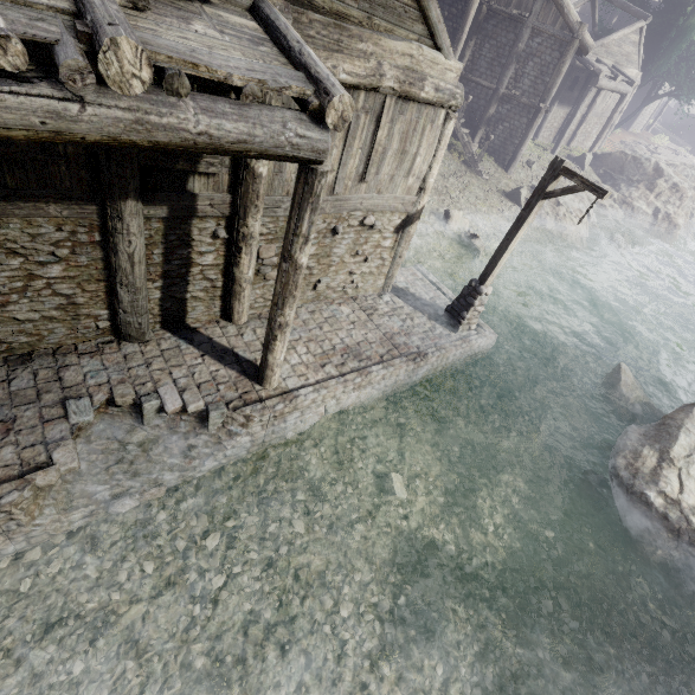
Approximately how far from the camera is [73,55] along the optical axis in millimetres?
3012

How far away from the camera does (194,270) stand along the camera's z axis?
760cm

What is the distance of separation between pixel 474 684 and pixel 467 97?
2234cm

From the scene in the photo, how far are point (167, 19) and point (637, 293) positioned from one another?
22.8 metres

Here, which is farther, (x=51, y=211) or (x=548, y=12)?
(x=548, y=12)

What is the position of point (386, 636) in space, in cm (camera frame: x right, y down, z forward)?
(67, 485, 646)

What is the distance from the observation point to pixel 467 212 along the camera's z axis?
59.4ft

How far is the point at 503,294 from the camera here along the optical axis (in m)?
15.1

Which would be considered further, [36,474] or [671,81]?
[671,81]

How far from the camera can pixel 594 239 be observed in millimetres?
21729

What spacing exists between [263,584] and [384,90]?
9.12 metres

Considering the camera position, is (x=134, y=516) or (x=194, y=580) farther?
(x=134, y=516)

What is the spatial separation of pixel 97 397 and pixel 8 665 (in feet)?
12.0

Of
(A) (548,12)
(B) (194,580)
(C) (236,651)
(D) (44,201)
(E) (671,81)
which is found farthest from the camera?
(E) (671,81)

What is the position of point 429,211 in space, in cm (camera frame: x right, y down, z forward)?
(375, -622, 1703)

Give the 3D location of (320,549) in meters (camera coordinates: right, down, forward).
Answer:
(-0.49, 3.76, 7.15)

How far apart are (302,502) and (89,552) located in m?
3.50

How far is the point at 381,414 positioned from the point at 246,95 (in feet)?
24.2

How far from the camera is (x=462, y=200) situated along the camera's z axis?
60.8 ft

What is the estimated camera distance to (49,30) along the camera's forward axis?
10.1ft

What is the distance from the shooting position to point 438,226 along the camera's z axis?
654 inches

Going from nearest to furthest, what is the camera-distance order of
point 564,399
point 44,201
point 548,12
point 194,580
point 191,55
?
point 191,55 → point 44,201 → point 194,580 → point 564,399 → point 548,12

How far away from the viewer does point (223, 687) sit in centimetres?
559
